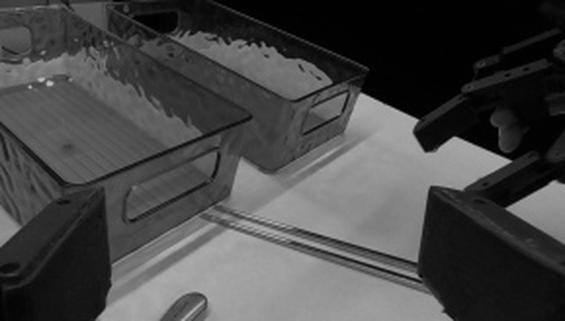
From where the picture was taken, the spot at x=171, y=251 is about 28.5 centimetres away.
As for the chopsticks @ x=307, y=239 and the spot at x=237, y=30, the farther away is the spot at x=237, y=30.
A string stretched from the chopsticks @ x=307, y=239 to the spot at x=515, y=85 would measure 17.3 centimetres.
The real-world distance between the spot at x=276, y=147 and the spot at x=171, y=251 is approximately 14.0 centimetres.
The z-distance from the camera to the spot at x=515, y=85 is 28.9 centimetres.
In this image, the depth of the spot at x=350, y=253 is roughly 33.2 centimetres.
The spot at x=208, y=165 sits 34.3 centimetres from the camera.
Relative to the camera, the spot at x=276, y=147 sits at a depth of 38.0 centimetres.
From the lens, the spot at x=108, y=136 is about 37.4 centimetres away.
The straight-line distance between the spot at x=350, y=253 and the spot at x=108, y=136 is 23.5 centimetres.
